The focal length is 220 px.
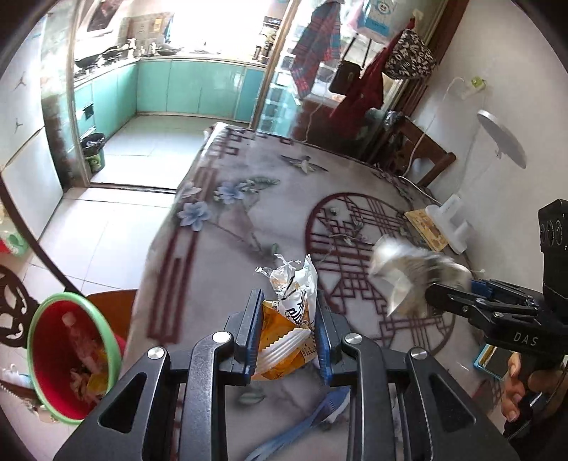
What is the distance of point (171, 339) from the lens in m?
0.218

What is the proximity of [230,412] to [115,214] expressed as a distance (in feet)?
4.593

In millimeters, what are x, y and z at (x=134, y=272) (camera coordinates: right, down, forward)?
(-771, 172, 928)

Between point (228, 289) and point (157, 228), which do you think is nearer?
point (228, 289)

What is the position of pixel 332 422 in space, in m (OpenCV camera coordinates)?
(0.062, 0.236, 0.202)

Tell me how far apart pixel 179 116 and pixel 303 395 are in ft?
9.155

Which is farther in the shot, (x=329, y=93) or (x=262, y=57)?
(x=262, y=57)

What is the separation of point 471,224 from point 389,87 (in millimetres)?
861

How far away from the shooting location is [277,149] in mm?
563

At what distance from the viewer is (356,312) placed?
0.321m

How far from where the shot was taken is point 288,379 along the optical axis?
0.231m

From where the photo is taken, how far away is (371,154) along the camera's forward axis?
1.090 m

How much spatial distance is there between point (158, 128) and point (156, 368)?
8.139 ft

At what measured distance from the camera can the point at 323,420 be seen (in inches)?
7.99

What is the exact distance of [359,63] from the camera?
29.39 inches

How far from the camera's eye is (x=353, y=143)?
1135 millimetres

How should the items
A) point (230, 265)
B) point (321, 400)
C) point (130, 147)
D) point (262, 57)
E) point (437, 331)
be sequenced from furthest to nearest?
point (262, 57), point (130, 147), point (437, 331), point (230, 265), point (321, 400)
